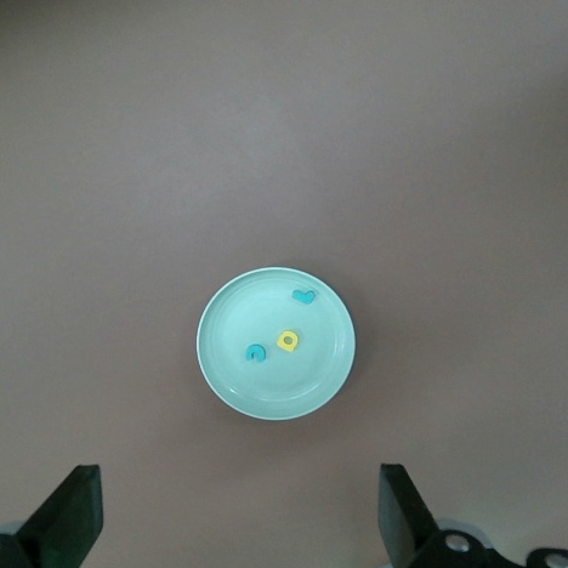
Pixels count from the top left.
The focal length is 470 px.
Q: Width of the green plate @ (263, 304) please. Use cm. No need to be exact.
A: roughly 20 cm
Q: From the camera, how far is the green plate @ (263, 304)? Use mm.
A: roughly 602 mm
